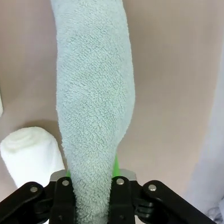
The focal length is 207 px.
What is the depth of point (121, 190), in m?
0.097
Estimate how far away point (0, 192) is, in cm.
42.3
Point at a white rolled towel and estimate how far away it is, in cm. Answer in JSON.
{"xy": [31, 155], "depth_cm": 26.7}
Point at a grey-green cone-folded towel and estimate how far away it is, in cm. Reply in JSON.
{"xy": [92, 76], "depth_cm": 12.6}
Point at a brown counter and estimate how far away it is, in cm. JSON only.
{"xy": [168, 76], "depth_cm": 26.3}
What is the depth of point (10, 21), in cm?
25.7
